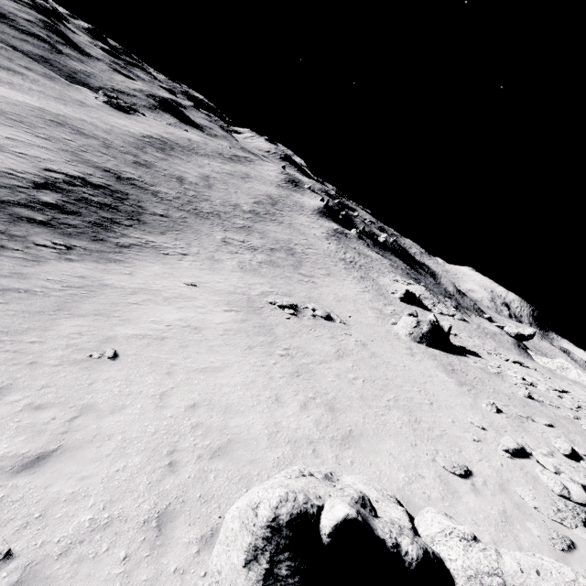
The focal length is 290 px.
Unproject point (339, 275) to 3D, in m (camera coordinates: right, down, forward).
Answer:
(7.94, -3.07, 50.34)

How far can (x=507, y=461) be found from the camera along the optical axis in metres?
11.5

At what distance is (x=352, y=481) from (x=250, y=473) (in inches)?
110

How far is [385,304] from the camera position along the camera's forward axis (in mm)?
41938

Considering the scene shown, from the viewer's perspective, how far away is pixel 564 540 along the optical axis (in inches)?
324

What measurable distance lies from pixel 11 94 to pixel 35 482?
7128cm

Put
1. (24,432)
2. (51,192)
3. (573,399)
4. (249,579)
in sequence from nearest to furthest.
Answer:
(249,579) < (24,432) < (573,399) < (51,192)

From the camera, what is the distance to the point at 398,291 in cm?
5228

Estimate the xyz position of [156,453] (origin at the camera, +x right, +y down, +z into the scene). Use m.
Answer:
(-3.64, 4.27, 7.79)

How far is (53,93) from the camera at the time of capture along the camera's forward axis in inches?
2862

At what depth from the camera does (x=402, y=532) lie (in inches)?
211

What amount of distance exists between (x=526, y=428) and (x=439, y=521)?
12.0 meters

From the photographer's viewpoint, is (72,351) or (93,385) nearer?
(93,385)

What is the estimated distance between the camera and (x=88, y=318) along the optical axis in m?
13.2

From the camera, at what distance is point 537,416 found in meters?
16.5

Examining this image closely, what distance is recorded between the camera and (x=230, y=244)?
131ft

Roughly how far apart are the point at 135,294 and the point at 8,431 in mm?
10749

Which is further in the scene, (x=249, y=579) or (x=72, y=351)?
(x=72, y=351)

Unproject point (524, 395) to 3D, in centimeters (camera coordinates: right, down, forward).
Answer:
(1518, 670, 1923)

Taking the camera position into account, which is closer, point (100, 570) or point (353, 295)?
point (100, 570)

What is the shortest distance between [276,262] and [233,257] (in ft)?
27.6

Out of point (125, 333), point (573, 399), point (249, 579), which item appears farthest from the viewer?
point (573, 399)

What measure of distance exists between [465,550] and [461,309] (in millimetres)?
61829
